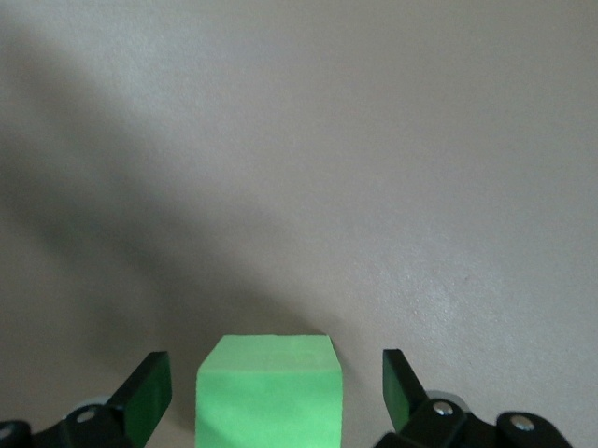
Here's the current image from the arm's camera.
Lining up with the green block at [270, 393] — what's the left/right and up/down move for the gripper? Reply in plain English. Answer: Jog 0.1in to the left and 0.2in down.
